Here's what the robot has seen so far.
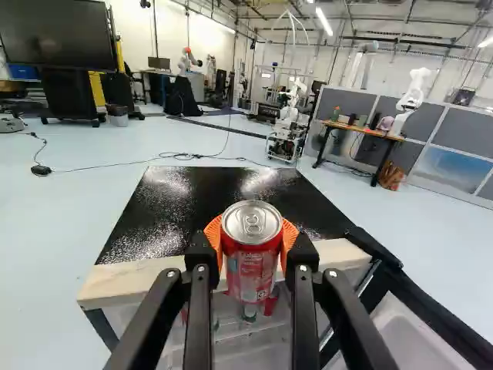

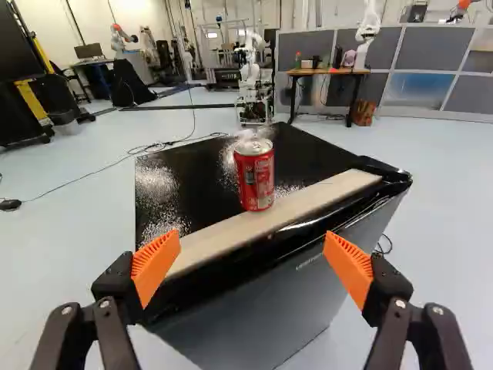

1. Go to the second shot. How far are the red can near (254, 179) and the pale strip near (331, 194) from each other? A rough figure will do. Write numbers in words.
fifteen centimetres
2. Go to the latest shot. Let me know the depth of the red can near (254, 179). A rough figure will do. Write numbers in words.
twenty-six centimetres
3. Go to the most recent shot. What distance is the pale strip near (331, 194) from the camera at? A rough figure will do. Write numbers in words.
thirty-three centimetres
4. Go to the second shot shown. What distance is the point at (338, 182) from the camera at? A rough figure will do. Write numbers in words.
thirty-five centimetres
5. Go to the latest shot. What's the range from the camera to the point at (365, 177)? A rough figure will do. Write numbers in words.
thirty-six centimetres
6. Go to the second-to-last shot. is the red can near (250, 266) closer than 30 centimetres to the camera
yes
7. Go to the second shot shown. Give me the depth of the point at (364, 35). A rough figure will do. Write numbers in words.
one hundred ninety-nine centimetres
